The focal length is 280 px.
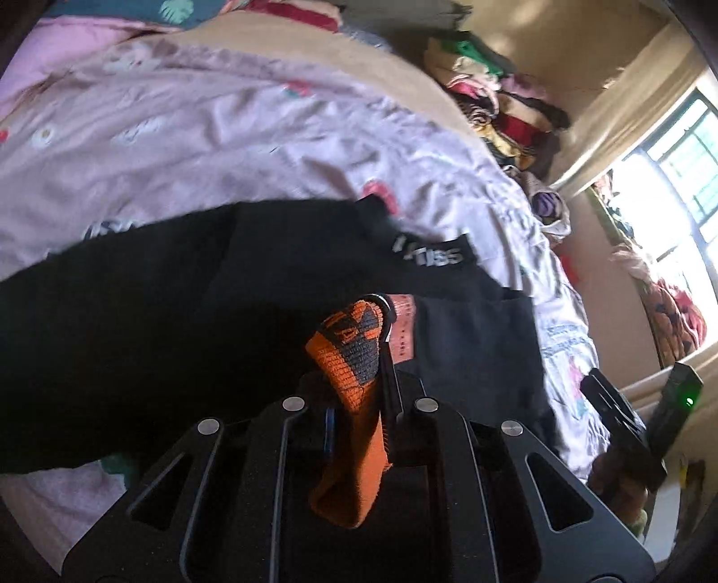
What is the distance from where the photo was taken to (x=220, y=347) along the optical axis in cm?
13.8

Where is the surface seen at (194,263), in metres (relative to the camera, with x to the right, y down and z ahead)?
(-0.104, -0.015, 0.154)

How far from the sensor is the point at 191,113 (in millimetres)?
222

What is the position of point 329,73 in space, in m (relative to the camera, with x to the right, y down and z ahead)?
(-0.049, -0.364, 0.370)

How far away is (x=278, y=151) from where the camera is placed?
0.834ft

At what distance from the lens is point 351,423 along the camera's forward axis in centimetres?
8.3

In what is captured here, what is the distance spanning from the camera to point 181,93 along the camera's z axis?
23.0 cm

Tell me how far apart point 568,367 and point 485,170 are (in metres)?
0.471

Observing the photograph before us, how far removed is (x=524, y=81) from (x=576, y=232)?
3.387 feet

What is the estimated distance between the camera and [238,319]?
0.151 m

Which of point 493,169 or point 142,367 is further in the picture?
point 493,169

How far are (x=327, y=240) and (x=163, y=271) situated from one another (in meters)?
0.124

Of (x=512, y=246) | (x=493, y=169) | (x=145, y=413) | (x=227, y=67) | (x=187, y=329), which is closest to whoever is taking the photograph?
(x=145, y=413)

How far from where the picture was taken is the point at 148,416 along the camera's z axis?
9.8 centimetres

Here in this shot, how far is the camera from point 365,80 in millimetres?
601

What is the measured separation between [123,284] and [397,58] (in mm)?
1646

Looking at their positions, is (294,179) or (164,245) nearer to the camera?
(164,245)
